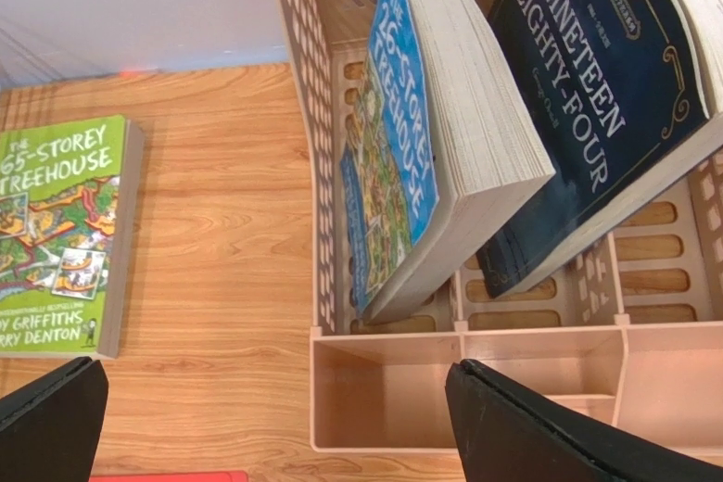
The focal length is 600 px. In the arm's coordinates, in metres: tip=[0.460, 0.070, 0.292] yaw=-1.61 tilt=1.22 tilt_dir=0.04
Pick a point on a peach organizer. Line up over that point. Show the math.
Peach organizer: pixel (663, 336)
Going straight down, the gripper lands at: (363, 450)
Gap right in the image ≈ 0.167 m
Gap up in the image ≈ 0.050 m
Image right, in the arm's axes = (cos(yaw), sin(yaw)) = (cos(-1.61), sin(-1.61)) = (-0.039, -0.999)
Image up, in the arm's axes = (-sin(yaw), cos(yaw)) = (0.999, -0.039)
Move = gap right × image right + gap up × image up = 0.167 × (-0.039, -0.999) + 0.050 × (0.999, -0.039) = (0.043, -0.169) m
New position = tip + move = (0.460, 0.070) + (0.043, -0.169) = (0.503, -0.099) m
Length of the move = √(0.043² + (-0.169)²) = 0.174 m
Lined up to begin with (within 0.02 m)? 0.174 ≥ 0.02, so no
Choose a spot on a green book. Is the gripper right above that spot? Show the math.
Green book: pixel (44, 294)
Going straight down, the gripper lands at: (363, 450)
Gap right in the image ≈ -0.238 m
Gap up in the image ≈ 0.121 m
Image right, in the arm's axes = (cos(yaw), sin(yaw)) = (cos(-1.61), sin(-1.61)) = (-0.039, -0.999)
Image up, in the arm's axes = (-sin(yaw), cos(yaw)) = (0.999, -0.039)
Move = gap right × image right + gap up × image up = -0.238 × (-0.039, -0.999) + 0.121 × (0.999, -0.039) = (0.130, 0.233) m
New position = tip + move = (0.460, 0.070) + (0.130, 0.233) = (0.590, 0.303) m
Length of the move = √(0.130² + 0.233²) = 0.267 m
Lined up (within 0.02 m)? 0.267 ≥ 0.02, so no
